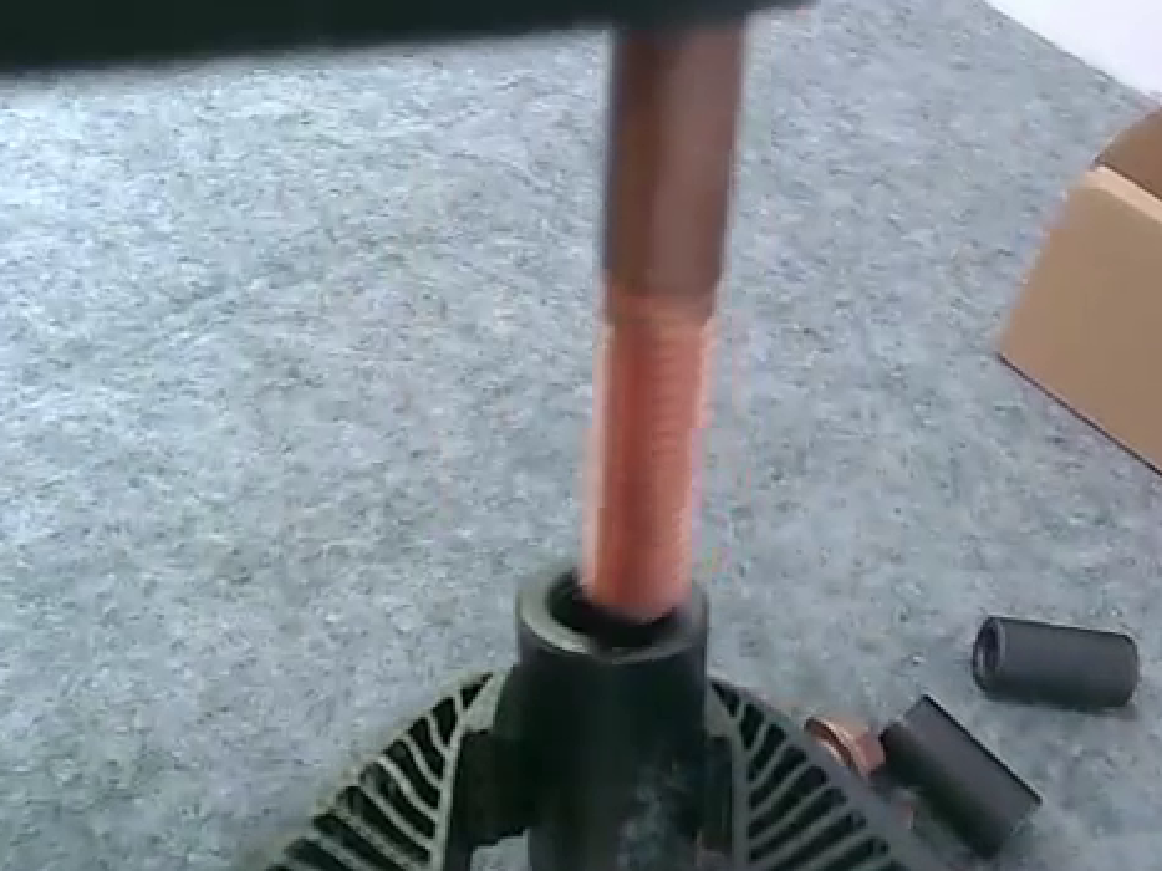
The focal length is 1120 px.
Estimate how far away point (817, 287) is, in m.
0.356
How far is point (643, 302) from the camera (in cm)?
9.9
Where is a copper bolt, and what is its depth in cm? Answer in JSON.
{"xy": [678, 83], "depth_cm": 8.4}
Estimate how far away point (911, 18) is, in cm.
47.2
